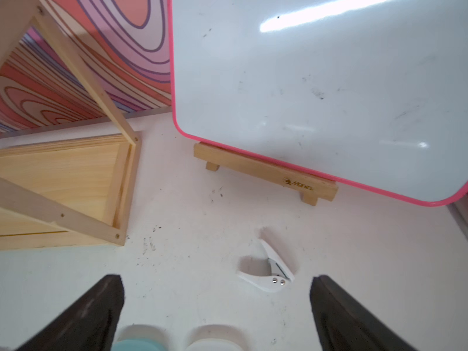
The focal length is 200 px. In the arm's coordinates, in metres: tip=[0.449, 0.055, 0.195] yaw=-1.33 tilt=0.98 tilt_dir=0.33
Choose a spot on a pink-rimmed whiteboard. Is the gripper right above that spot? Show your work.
Pink-rimmed whiteboard: at (328, 91)
Where the gripper would land: (238, 291)
Offset right in the picture ≈ 0.107 m
Offset up in the picture ≈ 0.171 m
Picture right, in the arm's axes = (cos(yaw), sin(yaw)) = (cos(-1.33), sin(-1.33)) = (0.238, -0.971)
Picture up, in the arm's axes = (-sin(yaw), cos(yaw)) = (0.971, 0.238)
Move = offset right × picture right + offset up × picture up = 0.107 × (0.238, -0.971) + 0.171 × (0.971, 0.238) = (0.192, -0.063) m
Target = tip + move = (0.449, 0.055) + (0.192, -0.063) = (0.641, -0.008) m
Length of the move = √(0.192² + (-0.063)²) = 0.202 m
Lined up (within 0.02 m)? 0.202 ≥ 0.02, so no
